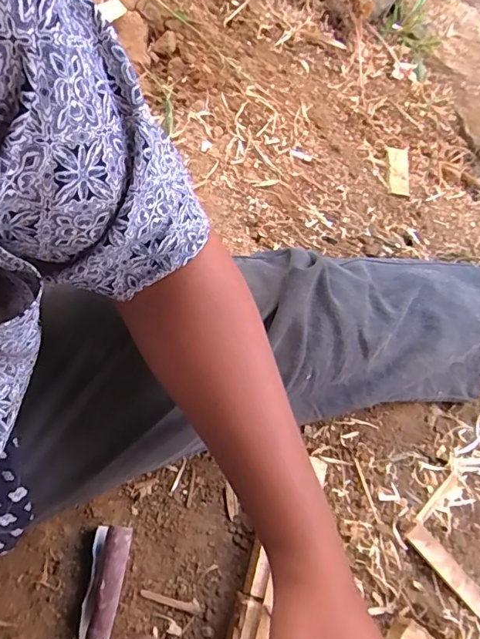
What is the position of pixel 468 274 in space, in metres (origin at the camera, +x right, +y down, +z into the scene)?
(0.285, -0.056, 0.591)

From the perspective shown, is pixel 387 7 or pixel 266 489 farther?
pixel 387 7

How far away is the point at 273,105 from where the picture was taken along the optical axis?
72.7 cm

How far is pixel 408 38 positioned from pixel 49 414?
1.029m

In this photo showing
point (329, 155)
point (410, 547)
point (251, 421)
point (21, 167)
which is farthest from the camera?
point (329, 155)

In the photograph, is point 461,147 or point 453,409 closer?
point 453,409

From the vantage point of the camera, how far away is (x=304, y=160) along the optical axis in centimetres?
72.7

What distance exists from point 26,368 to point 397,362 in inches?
15.27

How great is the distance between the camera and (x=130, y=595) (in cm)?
46.1

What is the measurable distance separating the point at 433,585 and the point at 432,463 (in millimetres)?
132

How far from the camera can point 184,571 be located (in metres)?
0.471

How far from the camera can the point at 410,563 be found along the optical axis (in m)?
0.520

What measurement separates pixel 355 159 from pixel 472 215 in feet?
0.827

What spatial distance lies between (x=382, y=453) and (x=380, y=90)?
670 millimetres

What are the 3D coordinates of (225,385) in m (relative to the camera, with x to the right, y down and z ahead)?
(-0.009, 0.040, 0.286)

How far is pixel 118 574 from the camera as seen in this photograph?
452 mm

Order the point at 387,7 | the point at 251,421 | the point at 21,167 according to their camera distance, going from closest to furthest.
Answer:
the point at 21,167 → the point at 251,421 → the point at 387,7

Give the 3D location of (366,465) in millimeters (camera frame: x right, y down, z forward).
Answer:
(146, 169, 555)

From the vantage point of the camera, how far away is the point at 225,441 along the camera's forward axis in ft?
0.973

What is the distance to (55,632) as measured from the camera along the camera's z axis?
0.443m

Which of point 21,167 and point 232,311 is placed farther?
point 232,311

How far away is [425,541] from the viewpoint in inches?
20.54

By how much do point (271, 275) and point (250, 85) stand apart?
1.385ft
